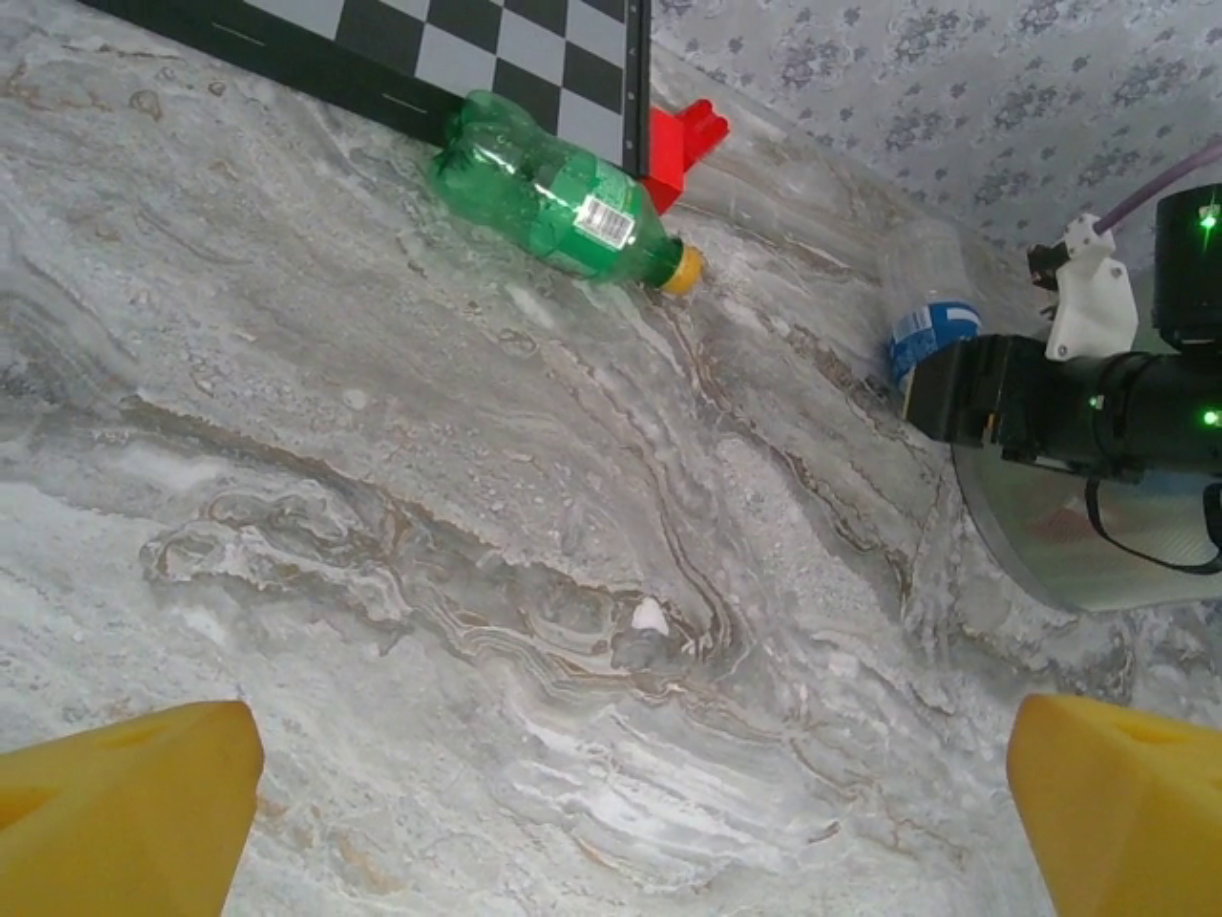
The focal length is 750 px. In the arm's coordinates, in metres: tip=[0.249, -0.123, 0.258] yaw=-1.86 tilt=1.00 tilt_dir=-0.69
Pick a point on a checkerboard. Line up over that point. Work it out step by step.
Checkerboard: pixel (396, 62)
Spot straight below the gripper: (302, 785)
Gap right in the image ≈ -0.020 m (measured parallel to the ground, though from here the point appears right of the landing spot)
Gap up in the image ≈ 0.331 m
Image right, in the arm's axes = (cos(yaw), sin(yaw)) = (cos(-1.86), sin(-1.86)) = (-0.285, -0.958)
Image up, in the arm's axes = (-sin(yaw), cos(yaw)) = (0.958, -0.285)
Move = gap right * image right + gap up * image up = -0.020 * (-0.285, -0.958) + 0.331 * (0.958, -0.285) = (0.323, -0.075) m
Target = tip + move = (0.249, -0.123) + (0.323, -0.075) = (0.572, -0.198) m
Distance to move = sqrt(0.323^2 + (-0.075)^2) = 0.332 m
Already lined up (within 0.02 m)? 0.332 >= 0.02, so no
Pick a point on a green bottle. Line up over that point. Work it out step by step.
Green bottle: pixel (503, 172)
Spot straight below the gripper: (302, 785)
Gap right in the image ≈ 0.036 m
Gap up in the image ≈ 0.275 m
Image right, in the arm's axes = (cos(yaw), sin(yaw)) = (cos(-1.86), sin(-1.86)) = (-0.285, -0.958)
Image up, in the arm's axes = (-sin(yaw), cos(yaw)) = (0.958, -0.285)
Move = gap right * image right + gap up * image up = 0.036 * (-0.285, -0.958) + 0.275 * (0.958, -0.285) = (0.253, -0.113) m
Target = tip + move = (0.249, -0.123) + (0.253, -0.113) = (0.502, -0.236) m
Distance to move = sqrt(0.253^2 + (-0.113)^2) = 0.277 m
Already lined up (within 0.02 m)? 0.277 >= 0.02, so no
